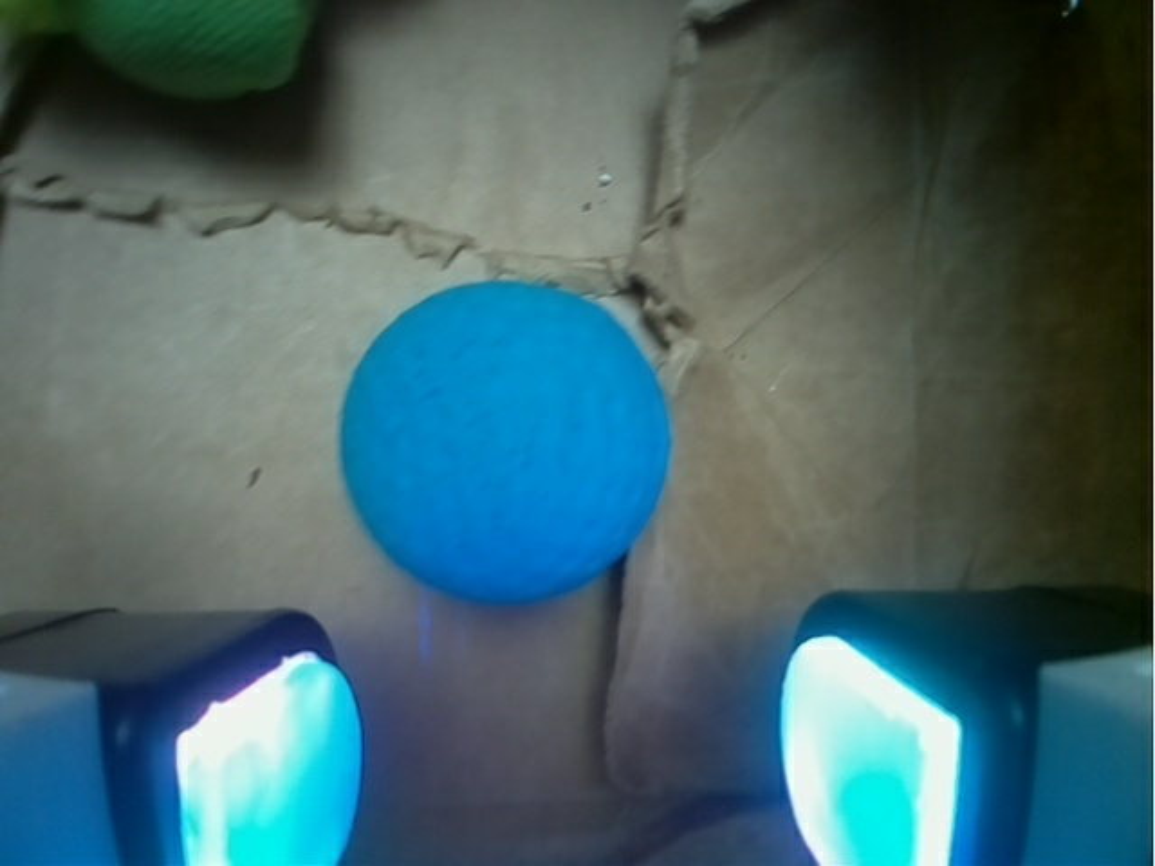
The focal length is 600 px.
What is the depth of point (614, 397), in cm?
6.2
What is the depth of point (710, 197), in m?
0.10
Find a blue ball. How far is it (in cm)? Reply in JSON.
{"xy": [508, 419], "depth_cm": 5.8}
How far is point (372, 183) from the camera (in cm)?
9.2
